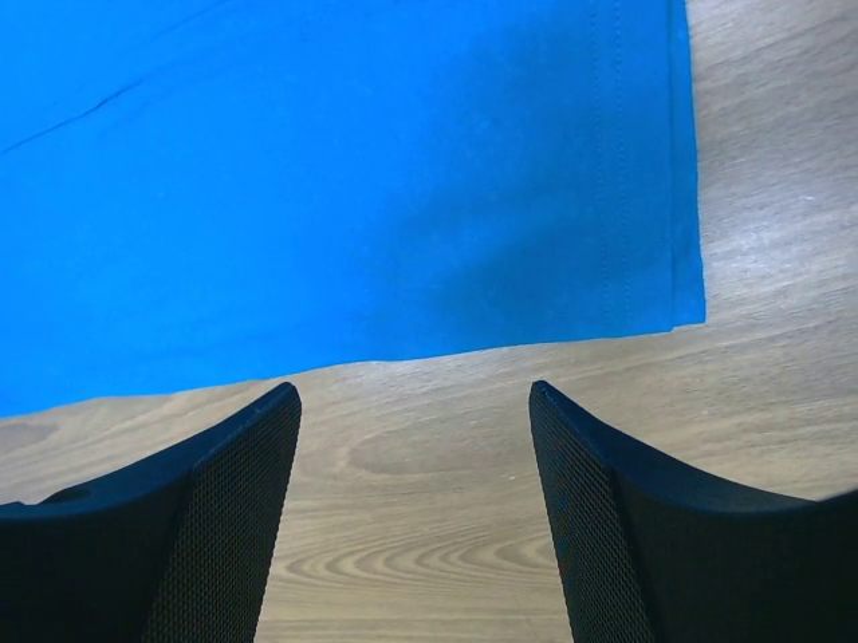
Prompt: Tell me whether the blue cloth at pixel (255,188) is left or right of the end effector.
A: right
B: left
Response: B: left

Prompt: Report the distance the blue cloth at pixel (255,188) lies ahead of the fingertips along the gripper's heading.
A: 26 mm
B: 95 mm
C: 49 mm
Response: B: 95 mm

